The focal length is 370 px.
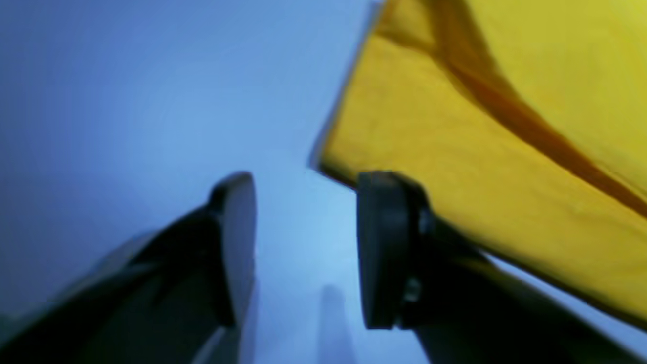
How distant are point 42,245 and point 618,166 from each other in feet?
1.14

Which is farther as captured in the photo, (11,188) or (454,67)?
(454,67)

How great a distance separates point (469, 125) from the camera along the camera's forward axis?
235mm

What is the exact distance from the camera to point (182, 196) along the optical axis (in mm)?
180

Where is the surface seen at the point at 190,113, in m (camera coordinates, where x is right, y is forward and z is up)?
(-0.071, 0.194, 0.036)

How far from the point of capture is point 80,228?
165 mm

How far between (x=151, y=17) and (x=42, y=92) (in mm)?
69

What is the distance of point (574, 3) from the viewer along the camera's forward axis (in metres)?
0.29

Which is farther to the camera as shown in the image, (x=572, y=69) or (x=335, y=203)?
(x=572, y=69)

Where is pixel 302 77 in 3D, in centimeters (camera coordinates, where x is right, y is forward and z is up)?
(-1.3, 21.6, 6.0)

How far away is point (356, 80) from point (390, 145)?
0.04m

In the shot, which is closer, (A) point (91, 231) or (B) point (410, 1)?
(A) point (91, 231)

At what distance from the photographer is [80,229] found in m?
0.17

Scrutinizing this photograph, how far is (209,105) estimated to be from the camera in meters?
0.20

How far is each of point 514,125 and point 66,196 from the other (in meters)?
0.26

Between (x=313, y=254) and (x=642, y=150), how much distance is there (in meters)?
0.26

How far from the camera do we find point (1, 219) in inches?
6.25

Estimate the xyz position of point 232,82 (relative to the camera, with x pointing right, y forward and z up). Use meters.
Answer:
(-0.050, 0.205, 0.055)

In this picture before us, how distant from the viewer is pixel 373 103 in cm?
22.2

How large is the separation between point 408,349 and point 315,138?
12.1 centimetres

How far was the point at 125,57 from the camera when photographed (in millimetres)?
195
